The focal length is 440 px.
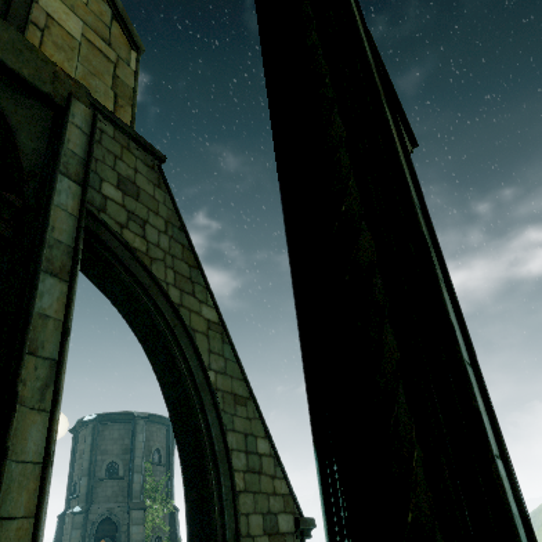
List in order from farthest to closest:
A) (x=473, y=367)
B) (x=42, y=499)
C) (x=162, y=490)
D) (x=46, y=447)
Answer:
(x=162, y=490) → (x=46, y=447) → (x=42, y=499) → (x=473, y=367)

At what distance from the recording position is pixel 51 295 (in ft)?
16.1

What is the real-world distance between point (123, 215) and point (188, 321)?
1.89 metres

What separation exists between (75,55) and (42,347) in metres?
4.90

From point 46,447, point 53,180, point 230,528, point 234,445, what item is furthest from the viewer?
point 234,445

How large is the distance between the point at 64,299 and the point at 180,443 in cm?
292

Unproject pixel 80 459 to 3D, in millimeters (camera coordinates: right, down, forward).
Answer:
(-12615, 12502, 27464)

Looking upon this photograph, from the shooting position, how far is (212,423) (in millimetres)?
6538

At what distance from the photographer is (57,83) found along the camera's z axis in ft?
21.1

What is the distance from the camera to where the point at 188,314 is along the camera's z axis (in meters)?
6.99

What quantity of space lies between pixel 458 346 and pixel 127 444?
2956 cm

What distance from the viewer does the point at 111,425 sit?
27924mm

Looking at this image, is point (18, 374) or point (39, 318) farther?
point (39, 318)

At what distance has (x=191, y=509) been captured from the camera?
613cm

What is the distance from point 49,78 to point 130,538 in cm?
2582

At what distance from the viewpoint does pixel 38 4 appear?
6810 mm

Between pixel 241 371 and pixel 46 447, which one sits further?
pixel 241 371

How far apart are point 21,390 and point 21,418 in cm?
27

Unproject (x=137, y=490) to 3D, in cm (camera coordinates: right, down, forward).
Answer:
(-835, 1365, 2584)

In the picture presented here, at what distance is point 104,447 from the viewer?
2714 cm

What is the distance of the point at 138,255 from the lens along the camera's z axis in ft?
21.4

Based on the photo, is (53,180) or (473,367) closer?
(473,367)

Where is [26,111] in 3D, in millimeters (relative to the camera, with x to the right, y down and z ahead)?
(-3254, -2081, 5909)
